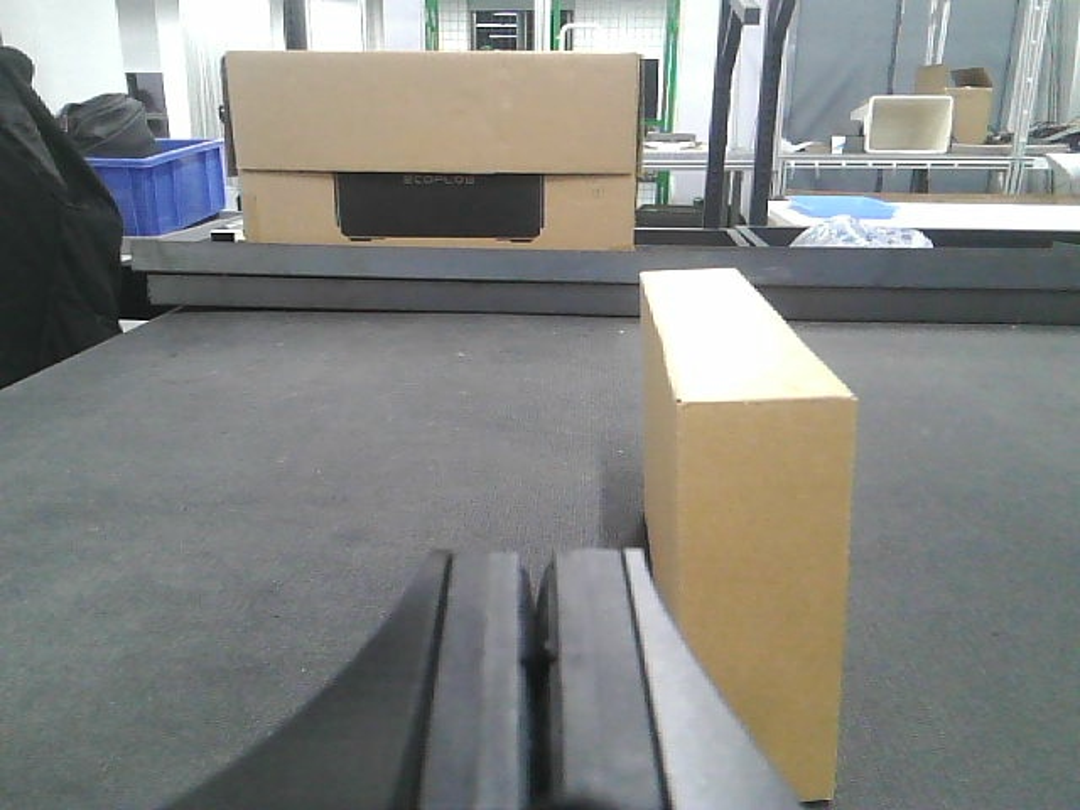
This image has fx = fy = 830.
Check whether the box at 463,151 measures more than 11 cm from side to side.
yes

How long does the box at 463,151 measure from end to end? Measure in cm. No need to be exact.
46 cm

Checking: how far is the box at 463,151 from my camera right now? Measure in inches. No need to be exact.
37 in

